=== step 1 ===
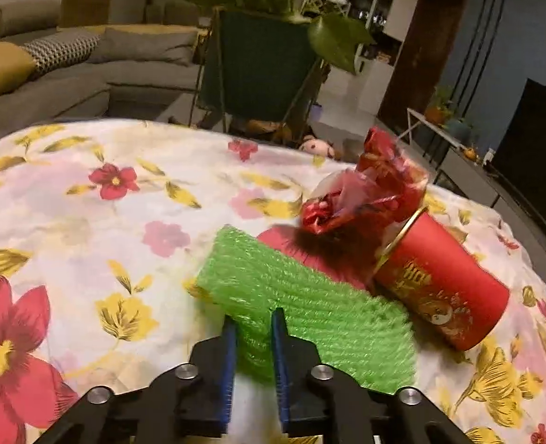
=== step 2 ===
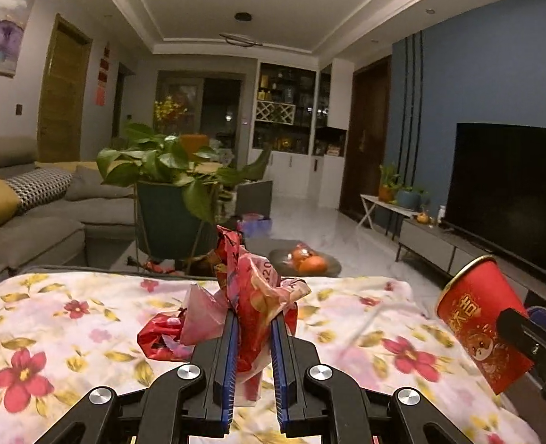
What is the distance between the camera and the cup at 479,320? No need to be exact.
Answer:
About 14 cm from the camera.
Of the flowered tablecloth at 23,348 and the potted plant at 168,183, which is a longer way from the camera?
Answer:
The potted plant is the more distant one.
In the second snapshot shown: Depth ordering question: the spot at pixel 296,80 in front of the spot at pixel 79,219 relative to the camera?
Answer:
no
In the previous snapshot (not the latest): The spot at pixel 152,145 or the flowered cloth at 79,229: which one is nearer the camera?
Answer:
The flowered cloth at 79,229 is the nearer one.
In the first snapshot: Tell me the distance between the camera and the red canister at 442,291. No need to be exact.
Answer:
Depth: 14 cm.
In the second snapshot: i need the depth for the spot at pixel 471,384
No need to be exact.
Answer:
24 cm.
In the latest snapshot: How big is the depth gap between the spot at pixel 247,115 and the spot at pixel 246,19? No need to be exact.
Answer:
Roughly 151 cm.
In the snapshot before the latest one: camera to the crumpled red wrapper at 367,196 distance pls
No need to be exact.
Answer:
Looks like 18 cm.
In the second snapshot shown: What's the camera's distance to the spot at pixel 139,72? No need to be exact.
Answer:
Its depth is about 421 cm.
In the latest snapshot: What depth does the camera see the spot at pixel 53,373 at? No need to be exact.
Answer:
19 cm from the camera.
